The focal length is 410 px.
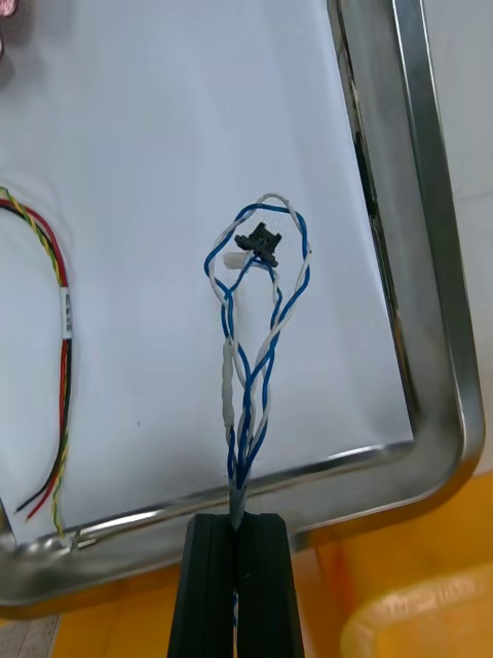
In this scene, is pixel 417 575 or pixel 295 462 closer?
pixel 417 575

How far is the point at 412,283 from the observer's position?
0.573ft

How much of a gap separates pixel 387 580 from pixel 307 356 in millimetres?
101

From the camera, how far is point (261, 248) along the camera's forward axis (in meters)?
0.183

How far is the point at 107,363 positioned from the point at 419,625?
0.556 ft

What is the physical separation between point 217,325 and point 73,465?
4.04 inches

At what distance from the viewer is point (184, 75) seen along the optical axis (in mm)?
166

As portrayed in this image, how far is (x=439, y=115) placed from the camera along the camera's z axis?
14.8 centimetres

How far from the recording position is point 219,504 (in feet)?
0.685

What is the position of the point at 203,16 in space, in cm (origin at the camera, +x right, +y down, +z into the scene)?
(-1.4, -12.6, 16.2)

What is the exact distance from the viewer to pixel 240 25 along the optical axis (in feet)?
0.534

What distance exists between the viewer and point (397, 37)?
142mm

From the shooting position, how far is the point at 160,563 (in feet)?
0.627

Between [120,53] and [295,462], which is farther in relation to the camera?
[295,462]

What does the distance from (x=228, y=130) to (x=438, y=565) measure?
20.3cm

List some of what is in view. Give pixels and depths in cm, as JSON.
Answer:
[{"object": "metal tray", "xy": [432, 258], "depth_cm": 15.9}]

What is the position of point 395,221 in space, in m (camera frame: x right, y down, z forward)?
(0.068, -0.046, 0.173)
